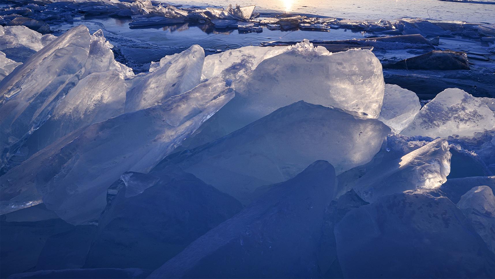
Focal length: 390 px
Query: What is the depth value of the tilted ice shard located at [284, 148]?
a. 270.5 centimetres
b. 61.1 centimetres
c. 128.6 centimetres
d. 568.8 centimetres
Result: c
